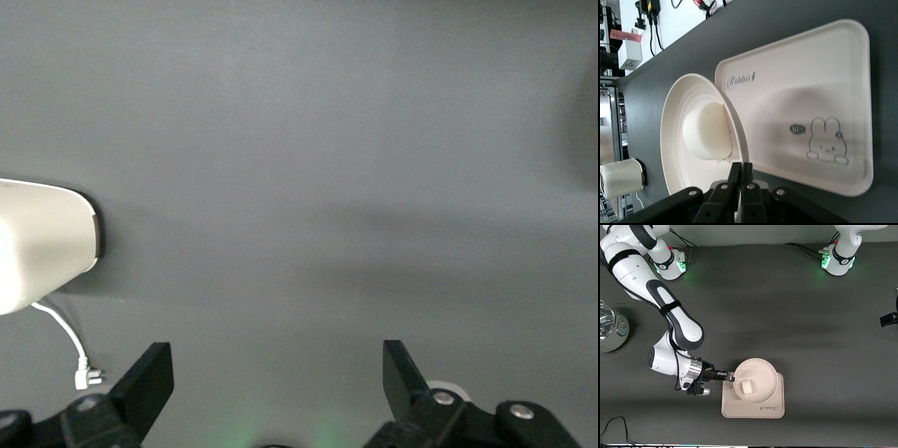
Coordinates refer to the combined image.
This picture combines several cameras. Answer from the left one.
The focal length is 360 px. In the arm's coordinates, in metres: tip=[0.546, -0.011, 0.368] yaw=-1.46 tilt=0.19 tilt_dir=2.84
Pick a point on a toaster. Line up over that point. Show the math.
Toaster: pixel (42, 244)
Where the gripper would land: (314, 203)
Gap right in the image ≈ -0.321 m
Gap up in the image ≈ -0.022 m
Image right, in the arm's axes = (cos(yaw), sin(yaw)) = (cos(-1.46), sin(-1.46)) = (0.111, -0.994)
Image up, in the arm's axes = (-sin(yaw), cos(yaw)) = (0.994, 0.111)
Move = gap right × image right + gap up × image up = -0.321 × (0.111, -0.994) + (-0.022) × (0.994, 0.111) = (-0.057, 0.317) m
Goal = tip + move = (0.546, -0.011) + (-0.057, 0.317) = (0.489, 0.306) m
Distance to move = √((-0.057)² + 0.317²) = 0.322 m
Lined up before the move (within 0.02 m)? 0.322 ≥ 0.02, so no
